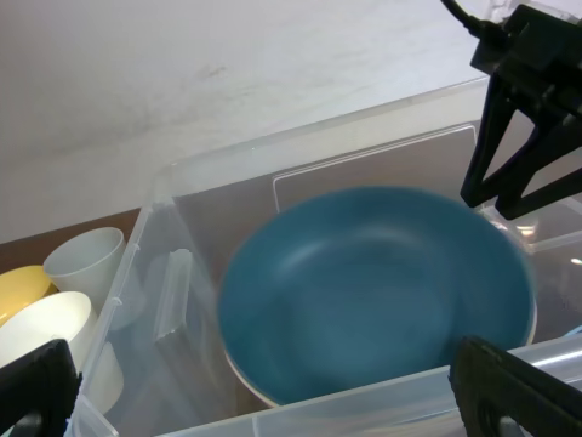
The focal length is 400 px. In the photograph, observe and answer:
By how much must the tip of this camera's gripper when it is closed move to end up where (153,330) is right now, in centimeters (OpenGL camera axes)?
(-7.2, -3.0, -12.3)

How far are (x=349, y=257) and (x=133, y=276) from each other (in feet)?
0.598

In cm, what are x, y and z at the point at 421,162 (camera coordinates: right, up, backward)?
(12.1, 5.2, -37.4)

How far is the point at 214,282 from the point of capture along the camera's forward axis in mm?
385

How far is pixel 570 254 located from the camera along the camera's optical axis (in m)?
0.340

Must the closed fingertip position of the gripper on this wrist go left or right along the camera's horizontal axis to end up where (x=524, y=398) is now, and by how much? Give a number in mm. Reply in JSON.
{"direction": "right", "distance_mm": 49}

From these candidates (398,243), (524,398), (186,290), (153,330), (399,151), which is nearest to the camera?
(524,398)

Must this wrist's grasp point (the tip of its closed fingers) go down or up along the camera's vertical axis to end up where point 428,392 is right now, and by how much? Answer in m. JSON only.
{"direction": "down", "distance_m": 0.032}

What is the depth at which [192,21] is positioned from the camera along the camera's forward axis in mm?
518

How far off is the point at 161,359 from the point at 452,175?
1.009ft

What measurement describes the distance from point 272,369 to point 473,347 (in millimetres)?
186

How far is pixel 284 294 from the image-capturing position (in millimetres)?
316

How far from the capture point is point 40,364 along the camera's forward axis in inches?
3.08

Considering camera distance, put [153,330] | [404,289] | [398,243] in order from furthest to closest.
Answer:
[398,243] → [404,289] → [153,330]

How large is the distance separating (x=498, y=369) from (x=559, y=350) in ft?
0.324

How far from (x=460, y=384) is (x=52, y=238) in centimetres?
66.0

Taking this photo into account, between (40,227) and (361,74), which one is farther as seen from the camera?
(40,227)

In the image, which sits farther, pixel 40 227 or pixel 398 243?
pixel 40 227

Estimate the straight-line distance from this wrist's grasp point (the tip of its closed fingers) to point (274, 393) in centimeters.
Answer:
14.9

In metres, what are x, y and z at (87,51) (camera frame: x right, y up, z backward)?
(-0.278, 0.228, -0.519)

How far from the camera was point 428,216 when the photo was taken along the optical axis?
0.323 m

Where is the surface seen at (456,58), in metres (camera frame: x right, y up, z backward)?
(0.237, 0.229, -0.578)

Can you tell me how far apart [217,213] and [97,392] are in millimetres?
224

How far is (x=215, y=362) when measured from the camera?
27.9cm

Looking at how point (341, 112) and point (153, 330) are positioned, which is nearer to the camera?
point (153, 330)

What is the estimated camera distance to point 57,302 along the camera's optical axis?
0.299 meters

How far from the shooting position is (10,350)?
0.268 metres
